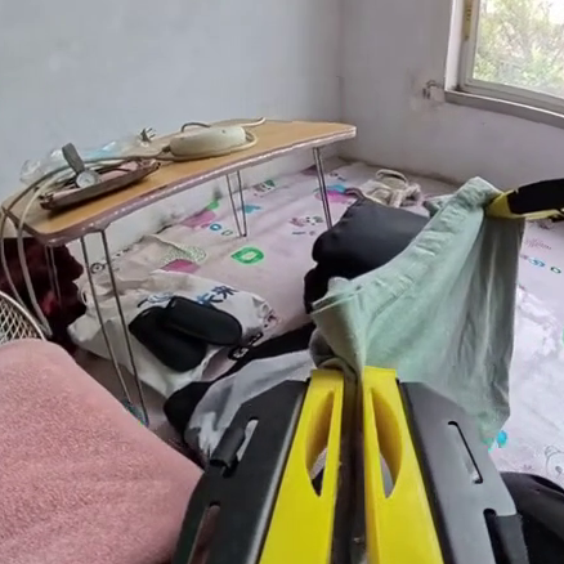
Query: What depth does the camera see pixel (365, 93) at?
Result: 186.6 cm, roughly.
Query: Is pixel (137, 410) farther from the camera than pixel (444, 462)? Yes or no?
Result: Yes
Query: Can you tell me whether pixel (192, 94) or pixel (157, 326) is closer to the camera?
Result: Pixel (157, 326) is closer.
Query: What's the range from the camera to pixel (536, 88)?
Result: It's 143.9 cm away.
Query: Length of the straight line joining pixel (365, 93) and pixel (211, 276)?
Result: roughly 143.8 cm
